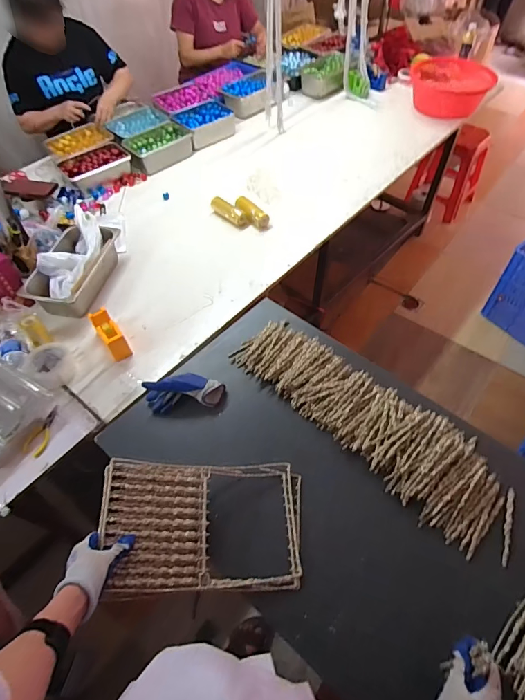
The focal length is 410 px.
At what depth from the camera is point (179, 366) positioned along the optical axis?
1058mm

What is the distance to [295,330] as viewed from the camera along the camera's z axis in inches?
41.53

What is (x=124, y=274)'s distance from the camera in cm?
125.8

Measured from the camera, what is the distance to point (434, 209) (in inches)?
96.99

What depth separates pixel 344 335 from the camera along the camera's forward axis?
1.99 meters

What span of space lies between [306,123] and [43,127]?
112.2 centimetres

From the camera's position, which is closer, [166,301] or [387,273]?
[166,301]

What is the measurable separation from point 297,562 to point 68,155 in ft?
5.27

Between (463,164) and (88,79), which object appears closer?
(88,79)

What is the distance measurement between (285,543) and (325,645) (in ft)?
0.57

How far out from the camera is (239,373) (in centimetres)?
101.9

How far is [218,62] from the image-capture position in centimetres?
221.2

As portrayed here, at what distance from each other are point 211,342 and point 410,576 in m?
0.70

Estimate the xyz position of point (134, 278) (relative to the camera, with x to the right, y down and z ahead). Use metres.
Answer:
(-0.391, -0.218, 1.254)

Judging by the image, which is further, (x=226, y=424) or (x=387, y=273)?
(x=387, y=273)

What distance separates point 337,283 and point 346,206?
767mm

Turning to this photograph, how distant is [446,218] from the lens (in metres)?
2.52

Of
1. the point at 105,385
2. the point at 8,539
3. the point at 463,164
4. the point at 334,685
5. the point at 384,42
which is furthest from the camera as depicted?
the point at 463,164

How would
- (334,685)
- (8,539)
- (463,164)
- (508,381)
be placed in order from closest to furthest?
(334,685)
(8,539)
(508,381)
(463,164)

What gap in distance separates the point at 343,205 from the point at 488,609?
1250mm

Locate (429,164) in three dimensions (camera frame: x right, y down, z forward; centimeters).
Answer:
(103.2, -113.7, 253.9)

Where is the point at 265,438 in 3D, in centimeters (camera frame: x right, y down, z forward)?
(0.6, 20.3, 91.8)

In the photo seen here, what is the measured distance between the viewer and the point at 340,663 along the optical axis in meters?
0.65
